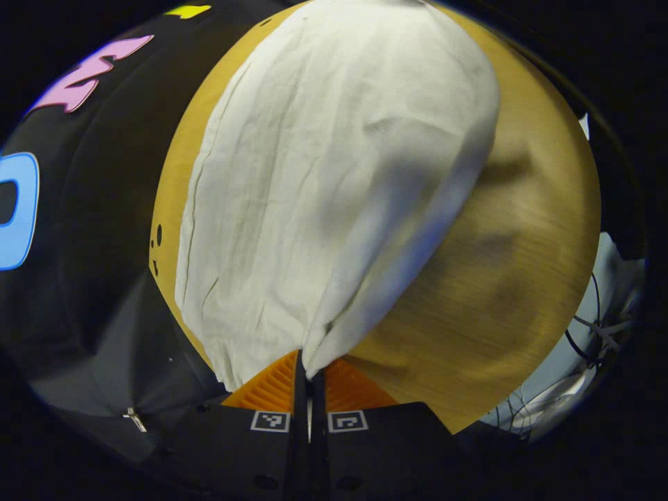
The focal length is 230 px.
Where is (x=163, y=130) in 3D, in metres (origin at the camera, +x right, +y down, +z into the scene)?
(-0.438, -0.372, 0.375)

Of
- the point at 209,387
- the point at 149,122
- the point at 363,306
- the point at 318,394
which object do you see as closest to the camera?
the point at 318,394

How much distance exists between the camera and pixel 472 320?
0.292 ft

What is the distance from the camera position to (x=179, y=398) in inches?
14.26

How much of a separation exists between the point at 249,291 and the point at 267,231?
63 mm

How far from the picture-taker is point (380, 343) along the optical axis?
0.383ft

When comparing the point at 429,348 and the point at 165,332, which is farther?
the point at 165,332

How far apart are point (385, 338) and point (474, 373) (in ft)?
0.193

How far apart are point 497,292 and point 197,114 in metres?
0.555

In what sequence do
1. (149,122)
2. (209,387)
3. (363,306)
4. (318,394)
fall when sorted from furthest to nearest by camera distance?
(209,387) → (149,122) → (363,306) → (318,394)

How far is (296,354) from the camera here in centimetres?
12.3

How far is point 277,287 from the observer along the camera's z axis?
0.525 feet

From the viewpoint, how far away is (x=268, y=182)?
168mm

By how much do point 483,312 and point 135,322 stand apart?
0.764m

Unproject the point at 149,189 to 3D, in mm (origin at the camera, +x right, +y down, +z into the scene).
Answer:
(-495, -196, 432)

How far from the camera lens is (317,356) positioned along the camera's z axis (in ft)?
0.370

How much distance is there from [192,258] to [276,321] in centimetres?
17.4

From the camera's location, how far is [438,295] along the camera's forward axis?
10.0 centimetres

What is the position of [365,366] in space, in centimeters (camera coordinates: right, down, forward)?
(2.2, 8.2, 12.1)

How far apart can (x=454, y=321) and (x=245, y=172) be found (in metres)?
0.205

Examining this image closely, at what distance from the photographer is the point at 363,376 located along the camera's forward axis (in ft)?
0.325

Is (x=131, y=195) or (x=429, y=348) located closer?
(x=429, y=348)

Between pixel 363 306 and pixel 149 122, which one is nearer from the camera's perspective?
pixel 363 306
